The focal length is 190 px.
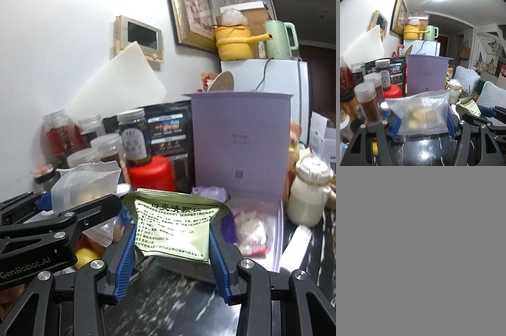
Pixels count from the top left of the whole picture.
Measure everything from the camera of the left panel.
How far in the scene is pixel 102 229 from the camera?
5.92 inches

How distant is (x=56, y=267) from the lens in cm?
7.6

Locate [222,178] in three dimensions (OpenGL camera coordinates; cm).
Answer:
(13.2, -2.6, -43.3)

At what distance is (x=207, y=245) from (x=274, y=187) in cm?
35.0

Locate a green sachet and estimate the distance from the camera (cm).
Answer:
[175,225], 11.3 cm

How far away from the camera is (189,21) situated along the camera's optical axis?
27.41 inches

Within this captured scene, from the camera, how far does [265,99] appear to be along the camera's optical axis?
321 millimetres

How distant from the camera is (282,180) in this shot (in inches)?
14.14

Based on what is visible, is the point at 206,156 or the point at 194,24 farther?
the point at 194,24

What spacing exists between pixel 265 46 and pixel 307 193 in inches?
41.48

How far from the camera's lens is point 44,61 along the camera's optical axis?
0.332 metres

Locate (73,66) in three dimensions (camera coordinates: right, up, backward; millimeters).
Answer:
(-255, 278, -398)

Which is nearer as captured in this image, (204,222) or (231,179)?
(204,222)

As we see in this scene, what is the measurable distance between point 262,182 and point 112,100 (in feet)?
1.491

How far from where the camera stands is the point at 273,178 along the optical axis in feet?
1.210

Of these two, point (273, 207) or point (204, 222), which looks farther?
point (273, 207)

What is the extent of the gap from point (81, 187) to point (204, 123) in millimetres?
320

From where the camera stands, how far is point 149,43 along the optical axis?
22.33 inches
